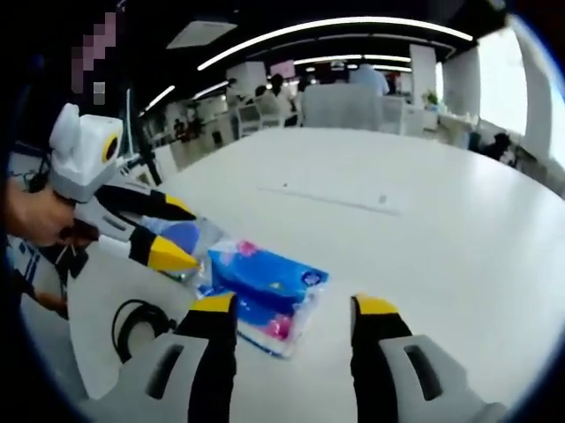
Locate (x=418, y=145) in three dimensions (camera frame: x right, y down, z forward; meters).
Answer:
(0.462, -0.251, 0.534)

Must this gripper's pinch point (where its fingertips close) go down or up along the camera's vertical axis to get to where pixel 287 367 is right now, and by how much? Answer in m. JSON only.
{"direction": "down", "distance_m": 0.084}

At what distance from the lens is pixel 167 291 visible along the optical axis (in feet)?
0.673

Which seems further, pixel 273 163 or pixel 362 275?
pixel 273 163

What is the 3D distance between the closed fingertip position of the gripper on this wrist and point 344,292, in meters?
0.080

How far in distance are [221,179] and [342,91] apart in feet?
2.926

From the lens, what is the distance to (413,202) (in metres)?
0.288

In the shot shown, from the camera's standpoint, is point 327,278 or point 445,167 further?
point 445,167

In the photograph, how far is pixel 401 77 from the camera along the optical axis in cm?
323.2

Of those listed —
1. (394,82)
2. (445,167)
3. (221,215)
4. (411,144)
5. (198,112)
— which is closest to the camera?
(221,215)

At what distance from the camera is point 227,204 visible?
367 millimetres

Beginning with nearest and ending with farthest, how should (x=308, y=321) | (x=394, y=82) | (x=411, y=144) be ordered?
(x=308, y=321) → (x=411, y=144) → (x=394, y=82)

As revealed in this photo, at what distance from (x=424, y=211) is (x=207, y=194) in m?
0.460

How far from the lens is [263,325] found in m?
0.159

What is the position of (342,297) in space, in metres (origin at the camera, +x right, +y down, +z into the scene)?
(0.055, 0.088, 0.180)

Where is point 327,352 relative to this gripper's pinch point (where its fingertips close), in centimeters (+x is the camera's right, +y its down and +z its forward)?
(2.2, 7.1, 0.7)

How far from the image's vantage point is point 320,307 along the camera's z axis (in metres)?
0.176

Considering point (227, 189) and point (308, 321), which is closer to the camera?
point (308, 321)

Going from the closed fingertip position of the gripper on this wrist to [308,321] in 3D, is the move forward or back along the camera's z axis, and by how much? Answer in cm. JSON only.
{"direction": "forward", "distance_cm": 3.7}

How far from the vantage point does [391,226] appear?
0.822ft

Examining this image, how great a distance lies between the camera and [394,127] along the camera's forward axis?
62.10 inches

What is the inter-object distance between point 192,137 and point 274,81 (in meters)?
3.634

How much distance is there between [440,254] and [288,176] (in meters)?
0.346

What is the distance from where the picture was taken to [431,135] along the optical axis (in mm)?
2975

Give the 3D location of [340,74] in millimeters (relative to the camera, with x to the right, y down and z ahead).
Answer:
(801, -2293, 2347)

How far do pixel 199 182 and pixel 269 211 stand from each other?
300mm

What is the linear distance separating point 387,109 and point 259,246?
1.973 metres
